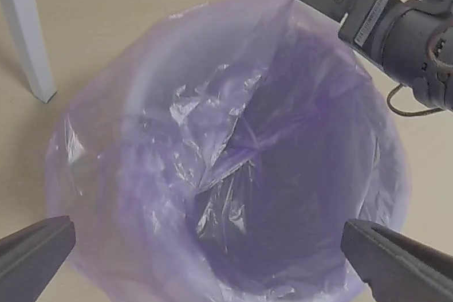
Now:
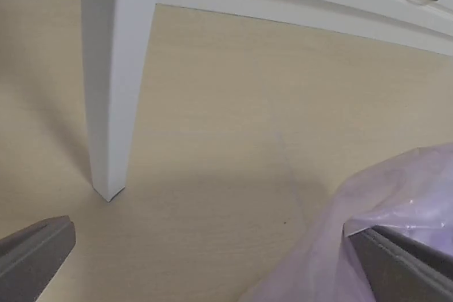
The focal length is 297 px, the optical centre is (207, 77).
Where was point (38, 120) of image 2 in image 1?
out of view
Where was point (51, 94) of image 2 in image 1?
out of view
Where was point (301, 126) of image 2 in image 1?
hidden
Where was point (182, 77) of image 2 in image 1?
[94, 6]
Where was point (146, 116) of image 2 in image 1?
[67, 39]
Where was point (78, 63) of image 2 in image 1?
[10, 10]
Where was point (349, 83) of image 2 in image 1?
out of view
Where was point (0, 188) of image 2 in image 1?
out of view
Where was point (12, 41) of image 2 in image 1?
out of view
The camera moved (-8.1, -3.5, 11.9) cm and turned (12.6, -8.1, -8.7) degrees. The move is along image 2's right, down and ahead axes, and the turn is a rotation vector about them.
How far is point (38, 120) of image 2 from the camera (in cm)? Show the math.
Match in image 1: out of view, so can't triangulate
Depth ≈ 32.4 cm
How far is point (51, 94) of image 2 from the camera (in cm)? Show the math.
Match in image 1: out of view, so can't triangulate
Depth ≈ 35.3 cm
